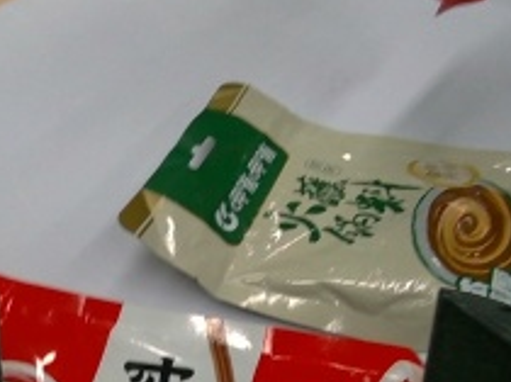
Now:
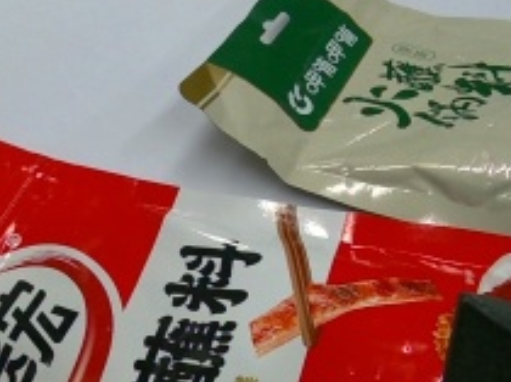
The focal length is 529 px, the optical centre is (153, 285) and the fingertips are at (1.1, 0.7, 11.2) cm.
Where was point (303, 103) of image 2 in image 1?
[229, 220]
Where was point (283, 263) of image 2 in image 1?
[212, 378]
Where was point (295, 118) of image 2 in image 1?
[222, 234]
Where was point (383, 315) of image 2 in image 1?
out of view
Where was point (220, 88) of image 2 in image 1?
[154, 214]
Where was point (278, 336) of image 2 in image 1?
out of view
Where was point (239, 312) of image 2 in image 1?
out of view
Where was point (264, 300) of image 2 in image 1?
out of view
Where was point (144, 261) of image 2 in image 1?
[93, 376]
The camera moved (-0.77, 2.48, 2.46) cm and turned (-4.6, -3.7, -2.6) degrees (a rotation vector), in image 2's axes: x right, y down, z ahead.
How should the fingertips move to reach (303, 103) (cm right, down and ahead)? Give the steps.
Same point in image 1: (229, 220)
Lens distortion: small
Corrected for the turn = (229, 220) rotated by (4.6, 3.7, 2.6) degrees = (269, 180)
Parallax in y = 180 − 103 = 77 px
Pixels from centre = 180 − 285 = -105 px
Depth = (focal length × move down − pixels from centre × move ahead) / parallax = (529 × 2.48 − (-105) × 2.46) / 77 = (1311.92 − (-258.3)) / 77 = 1570.22 / 77 = 20.4 cm
Right of the camera = (x − centre x) × depth / focal length = (303 − 153) × 20.4 / 529 = 5.8 cm
Down from the camera = (y − centre y) × depth / focal length = (103 − 285) × 20.4 / 529 = -7.0 cm
Offset = (right, down, depth) − fingertips = (5.8, -7.0, 20.4) − (1.1, 0.7, 11.2) = (4.7, -7.7, 9.2) cm
Between the fingers? no
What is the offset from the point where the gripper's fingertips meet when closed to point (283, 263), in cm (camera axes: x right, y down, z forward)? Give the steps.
Same point in image 1: (212, 378)
Lens distortion: small
Corrected for the turn = (212, 378) rotated by (4.6, 3.7, 2.6) degrees = (243, 339)
Parallax in y = 339 − 263 = 76 px
Pixels from centre = 339 − 285 = 54 px
Depth = (focal length × move down − pixels from centre × move ahead) / parallax = (529 × 2.48 − 54 × 2.46) / 76 = (1311.92 − 132.84) / 76 = 1179.08 / 76 = 15.5 cm
Right of the camera = (x − centre x) × depth / focal length = (283 − 153) × 15.5 / 529 = 3.8 cm
Down from the camera = (y − centre y) × depth / focal length = (263 − 285) × 15.5 / 529 = -0.6 cm
Offset = (right, down, depth) − fingertips = (3.8, -0.6, 15.5) − (1.1, 0.7, 11.2) = (2.7, -1.3, 4.3) cm
Between the fingers? no
